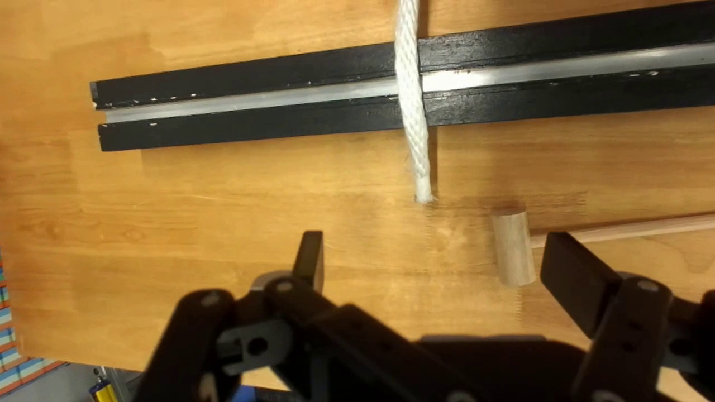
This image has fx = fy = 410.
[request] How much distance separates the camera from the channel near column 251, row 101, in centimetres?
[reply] About 36 centimetres.
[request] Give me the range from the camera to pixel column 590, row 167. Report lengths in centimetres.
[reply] About 35 centimetres.
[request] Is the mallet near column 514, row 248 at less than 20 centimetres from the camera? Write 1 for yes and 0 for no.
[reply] 0
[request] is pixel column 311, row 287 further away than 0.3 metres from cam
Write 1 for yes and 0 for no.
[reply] 0
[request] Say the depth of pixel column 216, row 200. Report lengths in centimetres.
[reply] About 45 centimetres.
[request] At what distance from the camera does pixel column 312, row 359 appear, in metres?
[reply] About 0.10 metres.
